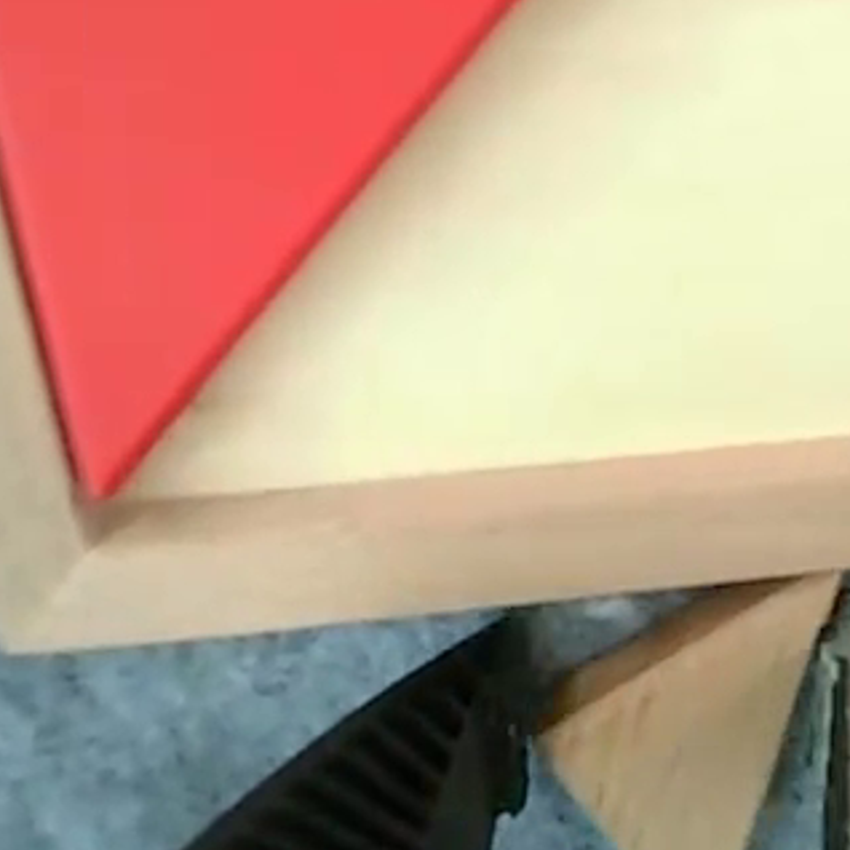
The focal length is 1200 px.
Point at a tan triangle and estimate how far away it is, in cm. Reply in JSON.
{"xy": [674, 763], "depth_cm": 11.8}
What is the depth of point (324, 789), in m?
0.10
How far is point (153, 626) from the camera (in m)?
0.10
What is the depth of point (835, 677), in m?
0.11
